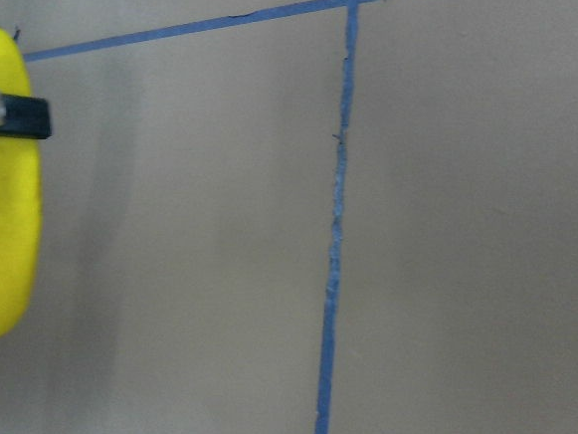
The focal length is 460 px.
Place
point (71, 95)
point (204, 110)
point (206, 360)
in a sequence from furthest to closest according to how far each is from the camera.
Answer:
point (71, 95) > point (204, 110) > point (206, 360)

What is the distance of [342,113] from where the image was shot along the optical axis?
0.348 meters

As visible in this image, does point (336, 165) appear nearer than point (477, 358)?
No

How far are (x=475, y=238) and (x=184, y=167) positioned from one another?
0.242 meters

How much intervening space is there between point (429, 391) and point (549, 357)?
0.075m

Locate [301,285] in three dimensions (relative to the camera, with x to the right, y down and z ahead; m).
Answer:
(0.010, 0.051, 0.345)

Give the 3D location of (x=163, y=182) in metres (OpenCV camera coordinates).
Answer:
(-0.111, -0.031, 0.408)

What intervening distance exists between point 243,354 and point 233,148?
166 mm

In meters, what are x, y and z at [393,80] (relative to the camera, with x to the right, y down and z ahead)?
(0.076, -0.100, 0.335)

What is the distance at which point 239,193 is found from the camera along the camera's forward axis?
14.79 inches

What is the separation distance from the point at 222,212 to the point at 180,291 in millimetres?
76

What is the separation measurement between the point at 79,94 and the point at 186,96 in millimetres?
135

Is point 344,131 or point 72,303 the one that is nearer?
point 344,131

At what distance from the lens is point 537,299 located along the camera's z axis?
0.283m

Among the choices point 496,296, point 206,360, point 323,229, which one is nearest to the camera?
point 496,296

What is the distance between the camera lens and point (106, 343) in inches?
16.21

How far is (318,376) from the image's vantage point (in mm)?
331

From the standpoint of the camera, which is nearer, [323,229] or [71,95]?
[323,229]

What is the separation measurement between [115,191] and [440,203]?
0.949ft

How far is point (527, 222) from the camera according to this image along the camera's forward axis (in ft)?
0.952

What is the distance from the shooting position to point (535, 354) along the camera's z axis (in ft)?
0.919

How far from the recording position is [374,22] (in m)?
0.346

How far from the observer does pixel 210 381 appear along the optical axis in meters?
0.365
